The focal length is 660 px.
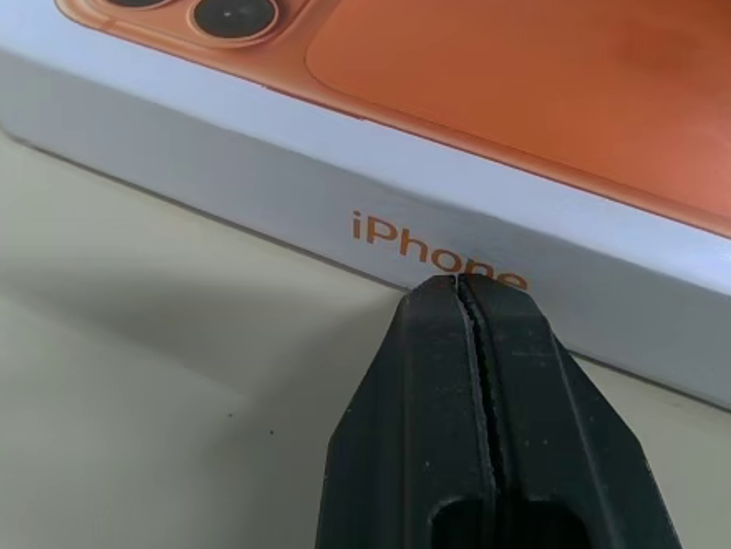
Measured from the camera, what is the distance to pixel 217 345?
10.3cm

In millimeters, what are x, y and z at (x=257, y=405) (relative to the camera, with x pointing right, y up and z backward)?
(-16, -19, -98)

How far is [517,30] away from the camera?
0.104 metres

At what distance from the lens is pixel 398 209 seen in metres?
0.091

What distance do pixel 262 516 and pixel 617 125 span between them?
7.4cm

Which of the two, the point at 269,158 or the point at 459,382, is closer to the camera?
the point at 459,382

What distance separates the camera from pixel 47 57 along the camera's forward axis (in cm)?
9.9

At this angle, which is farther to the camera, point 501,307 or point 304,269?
point 304,269

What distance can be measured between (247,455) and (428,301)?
0.034 m

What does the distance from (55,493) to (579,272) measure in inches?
2.97

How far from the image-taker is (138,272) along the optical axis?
0.110 metres

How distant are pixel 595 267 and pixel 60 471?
0.077m

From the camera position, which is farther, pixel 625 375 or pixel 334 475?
pixel 625 375

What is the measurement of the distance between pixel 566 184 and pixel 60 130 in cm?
8.5

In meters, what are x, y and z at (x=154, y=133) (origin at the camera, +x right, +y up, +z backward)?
(-0.032, 0.022, -0.101)

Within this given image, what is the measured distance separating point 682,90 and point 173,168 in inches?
3.23

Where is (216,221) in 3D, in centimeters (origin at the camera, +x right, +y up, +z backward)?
(-2.6, 0.9, -11.5)

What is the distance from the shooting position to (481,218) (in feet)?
0.280

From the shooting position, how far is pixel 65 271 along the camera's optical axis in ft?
0.359

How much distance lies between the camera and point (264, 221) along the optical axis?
108 mm

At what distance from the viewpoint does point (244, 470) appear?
9.2cm
